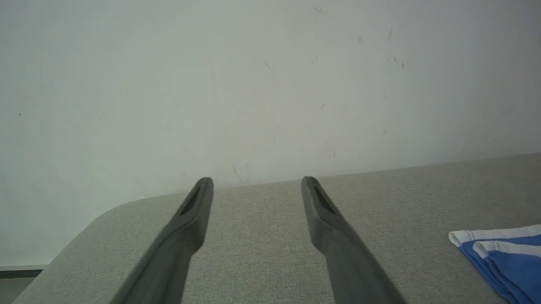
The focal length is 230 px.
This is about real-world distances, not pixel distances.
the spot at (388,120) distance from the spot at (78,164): 750 millimetres
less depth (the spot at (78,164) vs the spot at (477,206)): The spot at (477,206)
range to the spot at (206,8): 414 millimetres
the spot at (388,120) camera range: 524 millimetres
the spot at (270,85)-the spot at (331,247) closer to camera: The spot at (331,247)
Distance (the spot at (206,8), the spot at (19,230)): 821 millimetres
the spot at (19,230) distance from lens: 611 millimetres
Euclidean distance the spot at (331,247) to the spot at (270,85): 439 millimetres
